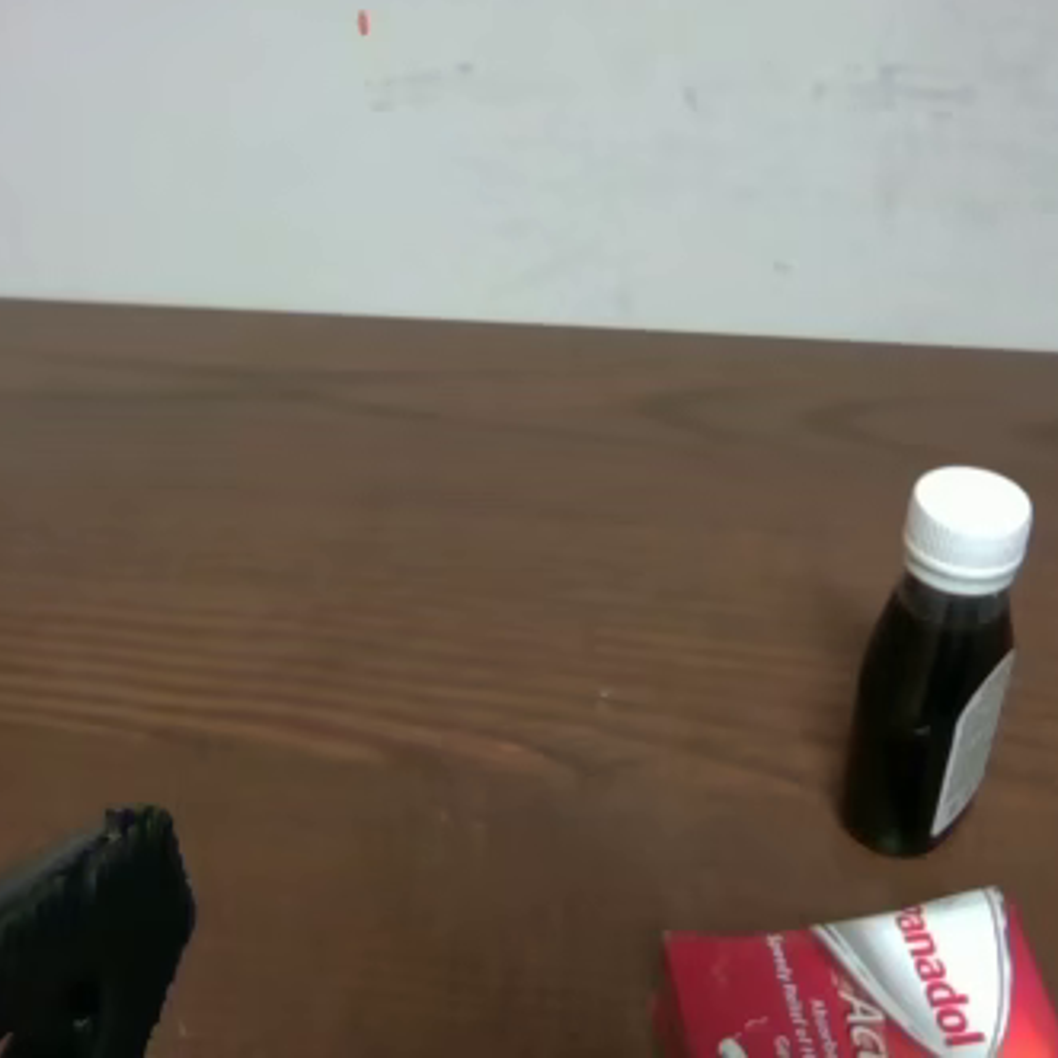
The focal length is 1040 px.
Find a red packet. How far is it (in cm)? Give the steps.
Location: (896, 982)
Opposite edges: (669, 973), (1037, 973)
Apparent size = 1037 − 669 = 368 px
Real size ≈ 8.3 cm
Depth = focal length × real size / apparent size = 1040 × 8.3 / 368 = 23.5 cm
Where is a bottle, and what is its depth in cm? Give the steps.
Location: (941, 653)
Opposite edges: (871, 643), (1010, 683)
Apparent size = √((1010 − 871)² + (683 − 643)²) = 145 px
Real size ≈ 3.8 cm
Depth = focal length × real size / apparent size = 1040 × 3.8 / 145 = 27.3 cm
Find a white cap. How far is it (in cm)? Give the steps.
Location: (970, 509)
Opposite edges: (951, 593), (981, 472)
Apparent size = √((981 − 951)² + (593 − 472)²) = 125 px
Real size ≈ 3.2 cm
Depth = focal length × real size / apparent size = 1040 × 3.2 / 125 = 26.6 cm
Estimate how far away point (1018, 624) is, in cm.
39.3
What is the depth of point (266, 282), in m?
0.620
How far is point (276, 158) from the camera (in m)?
0.577
